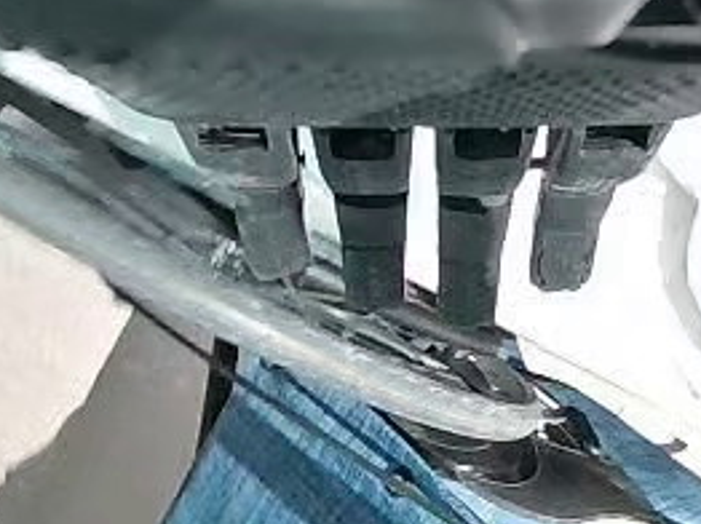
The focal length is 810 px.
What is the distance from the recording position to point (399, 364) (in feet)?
0.567

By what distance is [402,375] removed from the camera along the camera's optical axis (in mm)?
170

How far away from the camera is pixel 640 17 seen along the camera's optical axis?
0.064m

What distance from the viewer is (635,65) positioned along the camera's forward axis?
7.2 centimetres

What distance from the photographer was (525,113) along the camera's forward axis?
8.5 cm

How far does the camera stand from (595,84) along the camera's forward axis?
77 mm

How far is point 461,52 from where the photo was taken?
0.064 m

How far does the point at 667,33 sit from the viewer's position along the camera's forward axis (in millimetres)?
67

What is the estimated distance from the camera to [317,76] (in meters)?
0.075

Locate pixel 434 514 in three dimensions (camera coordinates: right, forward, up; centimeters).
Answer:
(3.3, 31.0, -9.9)

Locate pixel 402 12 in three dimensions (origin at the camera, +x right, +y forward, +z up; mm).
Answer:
(4, 61, 17)
